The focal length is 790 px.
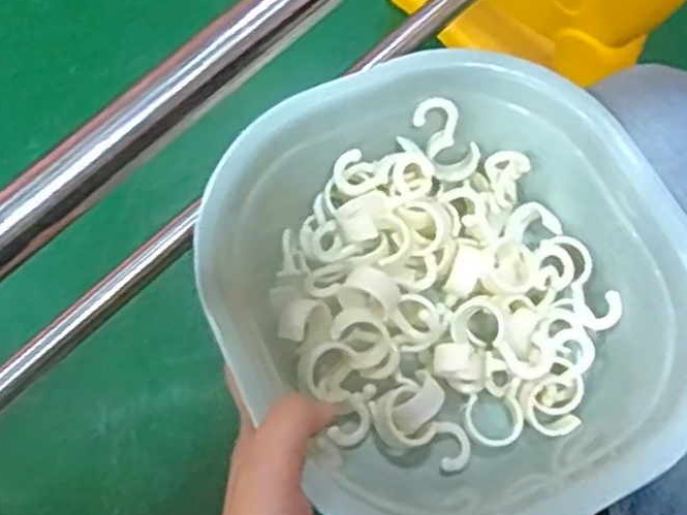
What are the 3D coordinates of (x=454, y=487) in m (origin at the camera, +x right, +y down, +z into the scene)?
(0.059, 0.121, 0.431)

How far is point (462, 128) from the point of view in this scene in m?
0.46

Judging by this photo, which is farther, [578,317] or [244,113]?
[244,113]

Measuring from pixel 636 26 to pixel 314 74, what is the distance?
1.493ft

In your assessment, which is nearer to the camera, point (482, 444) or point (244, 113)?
point (482, 444)

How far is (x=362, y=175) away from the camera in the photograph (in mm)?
450

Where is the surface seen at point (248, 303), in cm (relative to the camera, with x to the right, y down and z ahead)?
(-4.8, 2.2, 39.8)

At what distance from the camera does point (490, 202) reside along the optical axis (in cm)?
45.8

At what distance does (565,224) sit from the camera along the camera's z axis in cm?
46.6

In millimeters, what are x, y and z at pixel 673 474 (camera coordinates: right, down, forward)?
(184, 120, 451)

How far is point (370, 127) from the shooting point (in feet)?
1.49

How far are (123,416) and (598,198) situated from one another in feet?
2.06

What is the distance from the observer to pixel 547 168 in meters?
0.46

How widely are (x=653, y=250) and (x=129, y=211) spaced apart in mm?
711

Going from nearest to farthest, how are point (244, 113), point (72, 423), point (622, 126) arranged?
point (622, 126), point (72, 423), point (244, 113)

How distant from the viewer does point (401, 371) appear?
44.7cm

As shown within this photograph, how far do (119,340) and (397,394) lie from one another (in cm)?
54.6

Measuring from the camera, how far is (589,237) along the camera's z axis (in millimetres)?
459

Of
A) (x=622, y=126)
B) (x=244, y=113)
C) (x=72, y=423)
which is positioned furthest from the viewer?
(x=244, y=113)

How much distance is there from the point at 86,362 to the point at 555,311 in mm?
594

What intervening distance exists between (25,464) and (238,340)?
589 millimetres

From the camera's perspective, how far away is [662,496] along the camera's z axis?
459 mm
